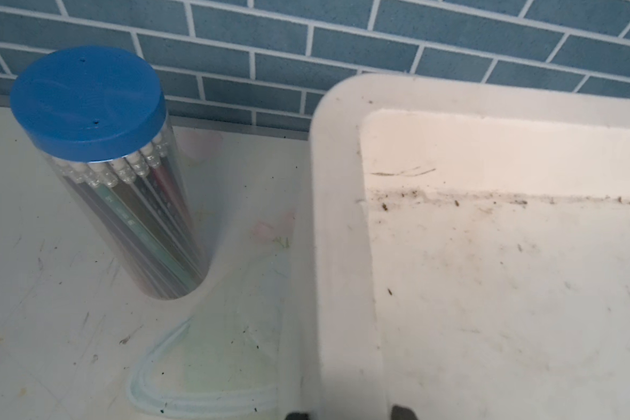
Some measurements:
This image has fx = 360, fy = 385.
the blue-lidded pencil tube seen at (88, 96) depth along approach from fingertips = 12.8 centimetres
the blue-lidded pencil tube left or right of hand = left
Hand cam up/down from the tool axis for the blue-lidded pencil tube = up
